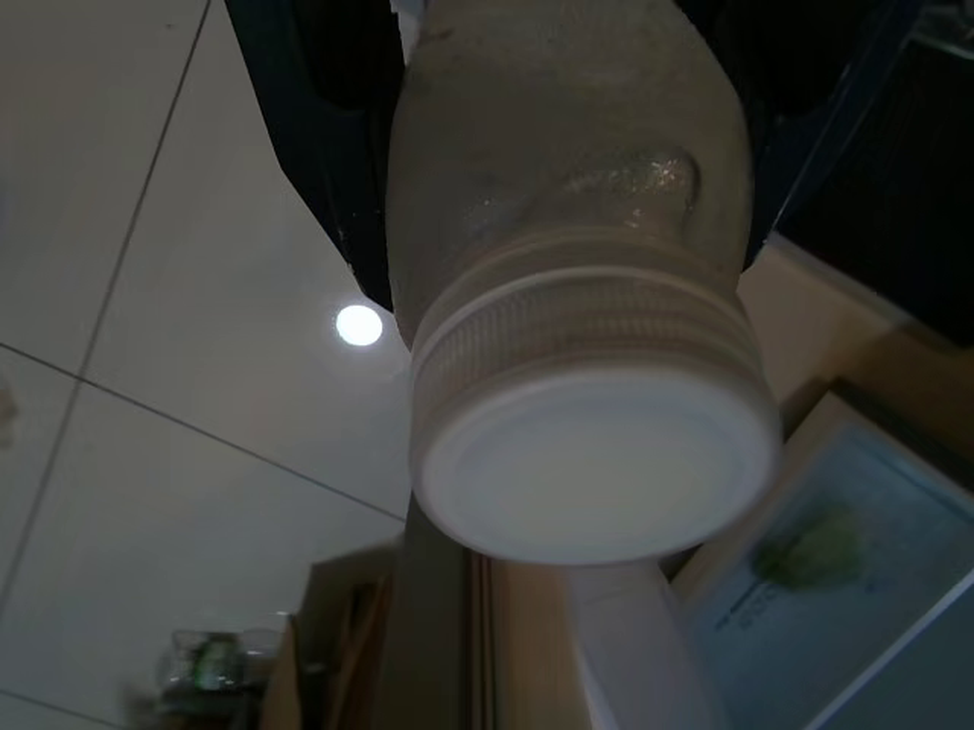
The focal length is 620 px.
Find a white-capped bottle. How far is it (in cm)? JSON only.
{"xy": [571, 289], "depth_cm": 5.6}
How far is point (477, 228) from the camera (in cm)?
6.1
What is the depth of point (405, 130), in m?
0.068
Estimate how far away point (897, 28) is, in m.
0.061
